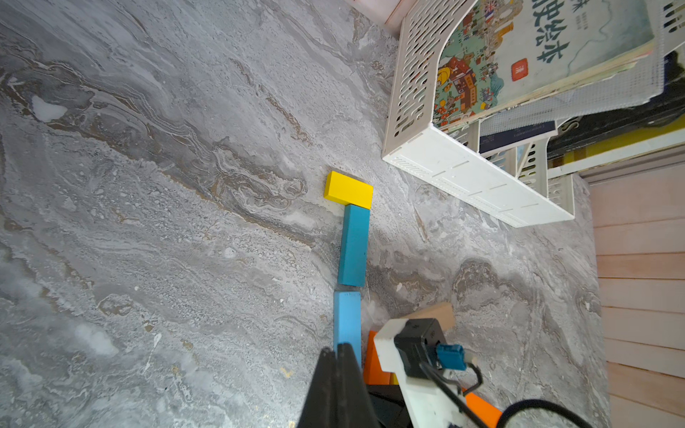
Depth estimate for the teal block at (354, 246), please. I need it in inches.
Roughly 11.2 inches
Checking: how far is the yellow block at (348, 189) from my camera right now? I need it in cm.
Roughly 29.2 centimeters
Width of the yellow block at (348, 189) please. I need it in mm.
Roughly 33 millimeters
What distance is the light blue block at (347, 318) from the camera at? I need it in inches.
Roughly 10.5 inches
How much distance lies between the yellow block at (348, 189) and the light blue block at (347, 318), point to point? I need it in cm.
Roughly 13.9 centimeters
